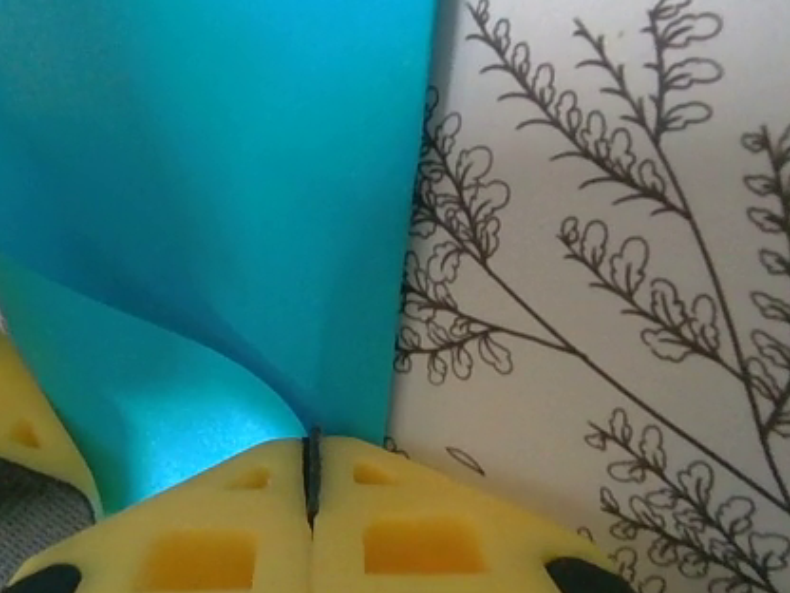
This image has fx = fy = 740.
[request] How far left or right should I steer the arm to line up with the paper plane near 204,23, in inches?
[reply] Left by 0.5 in.
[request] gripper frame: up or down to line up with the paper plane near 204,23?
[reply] Up.
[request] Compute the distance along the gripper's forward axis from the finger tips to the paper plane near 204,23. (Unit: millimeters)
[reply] 23 mm.
